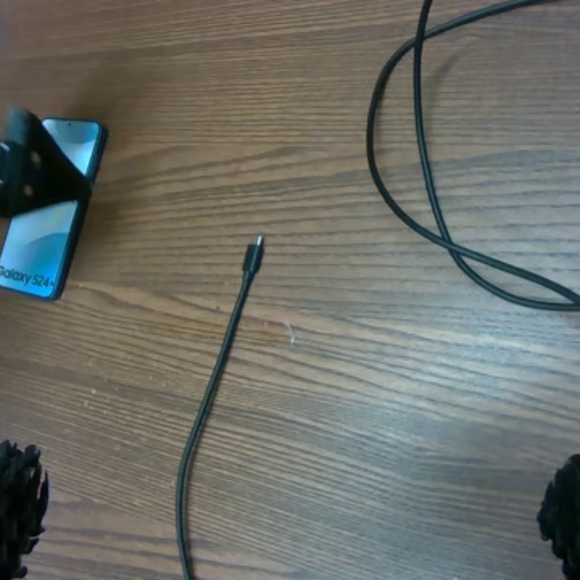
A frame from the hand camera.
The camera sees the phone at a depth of 45 centimetres.
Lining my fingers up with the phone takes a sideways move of 23 centimetres to the left.
